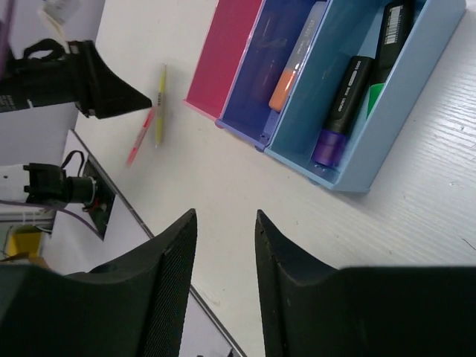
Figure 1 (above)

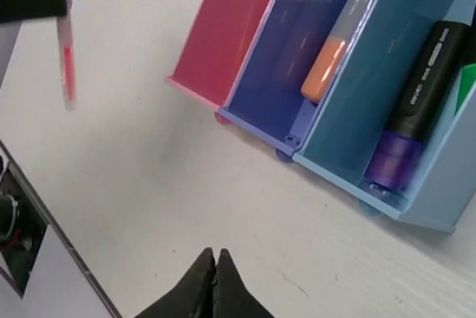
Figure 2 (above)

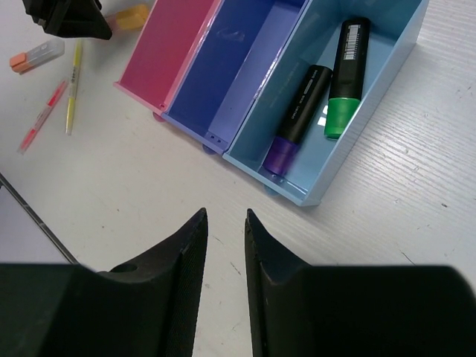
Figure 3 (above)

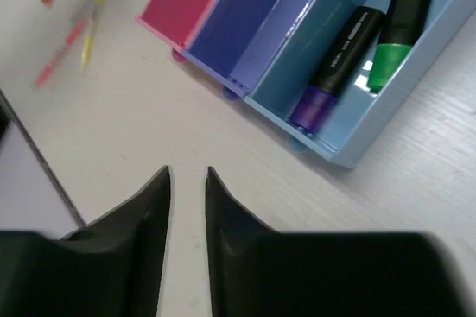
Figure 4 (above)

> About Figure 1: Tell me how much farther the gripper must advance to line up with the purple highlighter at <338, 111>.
147 millimetres.
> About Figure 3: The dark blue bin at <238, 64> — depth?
306 millimetres.
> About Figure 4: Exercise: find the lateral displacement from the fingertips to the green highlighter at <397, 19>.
Right by 146 millimetres.
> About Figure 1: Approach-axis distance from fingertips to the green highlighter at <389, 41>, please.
168 millimetres.
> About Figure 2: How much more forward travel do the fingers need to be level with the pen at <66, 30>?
206 millimetres.
